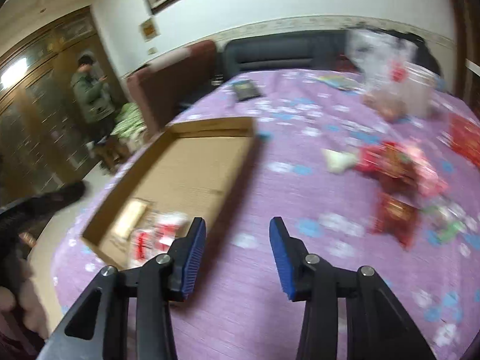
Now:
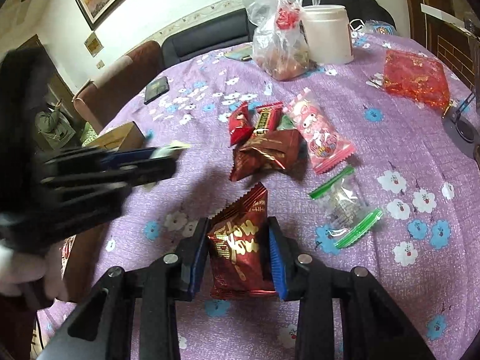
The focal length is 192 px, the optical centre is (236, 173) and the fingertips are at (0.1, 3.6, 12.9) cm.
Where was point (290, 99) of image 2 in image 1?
[405, 143]
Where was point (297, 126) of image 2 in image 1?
[417, 166]
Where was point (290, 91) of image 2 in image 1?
[399, 135]
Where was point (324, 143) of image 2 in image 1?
[434, 181]
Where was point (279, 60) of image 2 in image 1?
[387, 104]
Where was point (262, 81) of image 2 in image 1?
[373, 117]
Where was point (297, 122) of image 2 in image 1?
[417, 162]
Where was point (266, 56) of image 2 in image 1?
[378, 98]
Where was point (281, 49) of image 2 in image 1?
[390, 96]
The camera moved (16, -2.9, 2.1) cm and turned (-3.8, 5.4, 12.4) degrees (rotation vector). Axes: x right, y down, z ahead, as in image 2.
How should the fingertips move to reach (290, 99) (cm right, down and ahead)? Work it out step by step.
In image 1: (405, 143)
Lens distortion: too large to triangulate
Depth ≈ 20.5 cm
Right of the camera ≈ 6.3 cm
Down from the camera ≈ -8.5 cm
Offset = (right, down, depth) − fingertips = (6.3, -8.5, 20.5) − (0.1, 3.6, 12.9) = (6.2, -12.1, 7.6) cm
Would closing now pinch that exact spot? no
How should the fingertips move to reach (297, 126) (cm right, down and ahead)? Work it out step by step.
In image 1: (417, 166)
Lens distortion: too large to triangulate
Depth ≈ 17.4 cm
Right of the camera ≈ 5.9 cm
Down from the camera ≈ -4.5 cm
Offset = (right, down, depth) − fingertips = (5.9, -4.5, 17.4) − (0.1, 3.6, 12.9) = (5.8, -8.1, 4.5) cm
Would closing now pinch that exact spot? no
